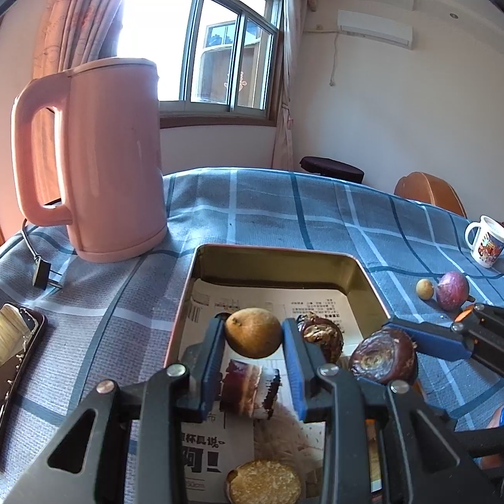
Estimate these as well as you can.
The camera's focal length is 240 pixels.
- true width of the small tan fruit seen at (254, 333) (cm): 2.7
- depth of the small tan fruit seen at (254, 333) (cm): 10.5
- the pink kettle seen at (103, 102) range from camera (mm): 153
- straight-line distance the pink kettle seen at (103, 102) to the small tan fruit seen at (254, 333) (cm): 24.1
